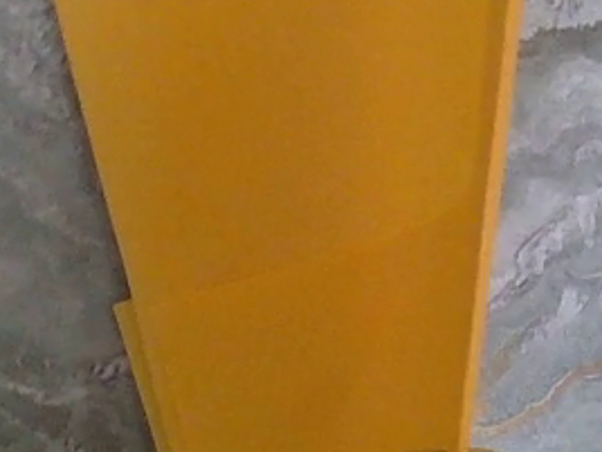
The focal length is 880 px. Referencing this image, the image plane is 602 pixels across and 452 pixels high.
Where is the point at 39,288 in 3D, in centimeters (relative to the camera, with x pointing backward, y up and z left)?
(-10.5, -0.7, 2.9)

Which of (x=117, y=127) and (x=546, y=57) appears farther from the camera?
(x=546, y=57)

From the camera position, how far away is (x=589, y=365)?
0.14 m

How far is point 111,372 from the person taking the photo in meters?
0.11

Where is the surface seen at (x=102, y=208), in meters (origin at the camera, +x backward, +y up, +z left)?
(-0.108, 0.002, 0.023)

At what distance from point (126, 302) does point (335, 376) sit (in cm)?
2.9

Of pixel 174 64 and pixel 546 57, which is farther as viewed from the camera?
pixel 546 57

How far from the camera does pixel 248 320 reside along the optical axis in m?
0.12

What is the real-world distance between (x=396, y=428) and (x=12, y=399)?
4.9 centimetres

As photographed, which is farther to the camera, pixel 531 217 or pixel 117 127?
pixel 531 217

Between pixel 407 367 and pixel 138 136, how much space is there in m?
0.05

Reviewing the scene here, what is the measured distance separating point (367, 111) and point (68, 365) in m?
0.05

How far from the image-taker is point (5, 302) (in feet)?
0.34

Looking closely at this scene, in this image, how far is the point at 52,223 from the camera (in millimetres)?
106

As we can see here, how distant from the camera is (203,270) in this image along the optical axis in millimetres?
112

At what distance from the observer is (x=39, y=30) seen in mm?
106

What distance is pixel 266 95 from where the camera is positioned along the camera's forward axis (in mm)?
116

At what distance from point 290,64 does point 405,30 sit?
19 millimetres

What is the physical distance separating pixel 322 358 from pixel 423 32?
0.159ft

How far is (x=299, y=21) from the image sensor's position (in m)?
0.12

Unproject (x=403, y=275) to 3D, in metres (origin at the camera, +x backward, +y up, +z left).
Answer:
(-0.124, -0.007, -0.015)
